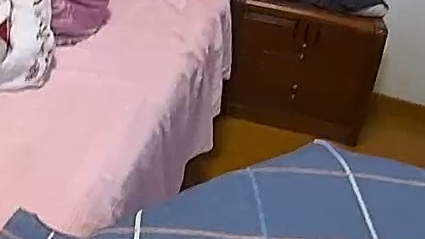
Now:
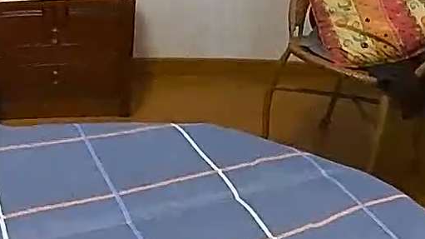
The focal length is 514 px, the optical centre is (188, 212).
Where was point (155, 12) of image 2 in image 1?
[397, 52]
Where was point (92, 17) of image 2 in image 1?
[342, 43]
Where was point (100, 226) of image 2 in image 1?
out of view
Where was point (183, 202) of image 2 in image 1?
out of view
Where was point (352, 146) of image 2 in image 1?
out of view
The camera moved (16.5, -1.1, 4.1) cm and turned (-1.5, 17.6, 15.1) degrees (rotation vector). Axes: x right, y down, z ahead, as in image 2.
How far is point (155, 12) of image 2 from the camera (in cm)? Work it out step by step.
Same point in image 1: (397, 52)
Lens distortion: too large to triangulate
Depth by eye ~ 203.9 cm
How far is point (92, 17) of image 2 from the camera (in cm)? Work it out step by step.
Same point in image 1: (342, 43)
Lens distortion: too large to triangulate
Depth by eye ~ 159.1 cm
